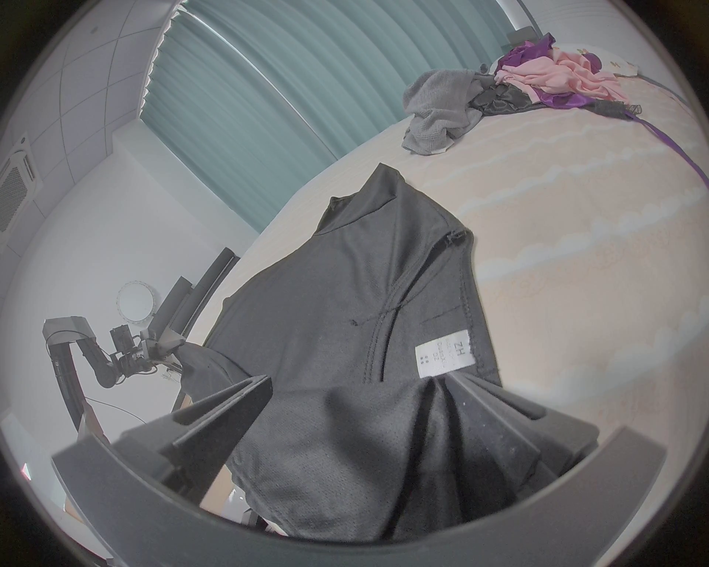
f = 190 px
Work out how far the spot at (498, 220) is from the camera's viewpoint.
Its depth is about 4.7 in.
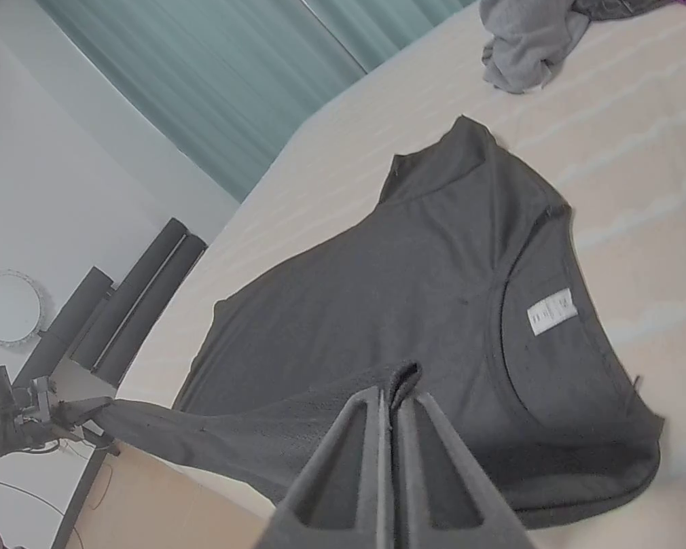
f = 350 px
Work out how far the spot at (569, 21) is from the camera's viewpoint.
Its depth is about 13.7 in.
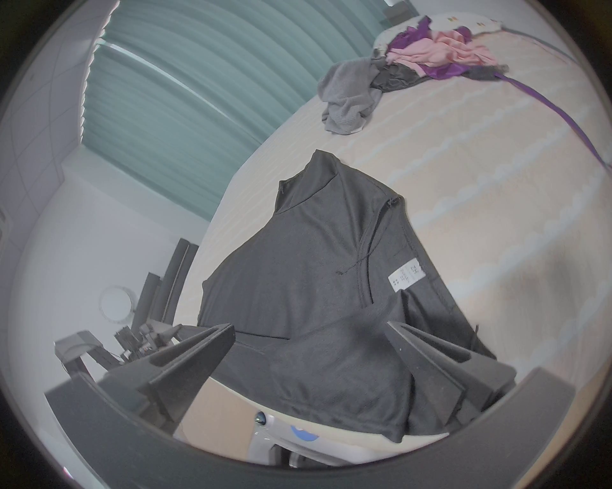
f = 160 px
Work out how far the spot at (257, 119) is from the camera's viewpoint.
Its depth is about 50.4 in.
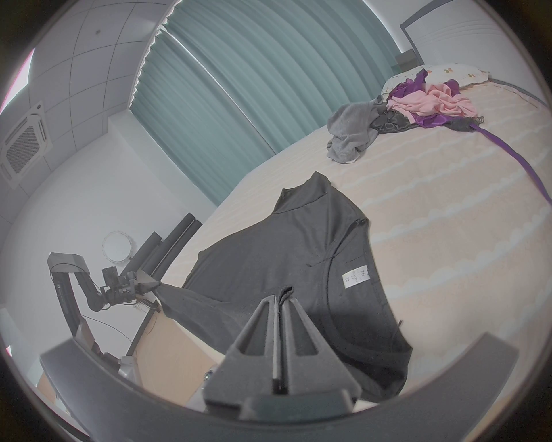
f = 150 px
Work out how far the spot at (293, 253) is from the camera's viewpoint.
Its depth is about 10.0 in.
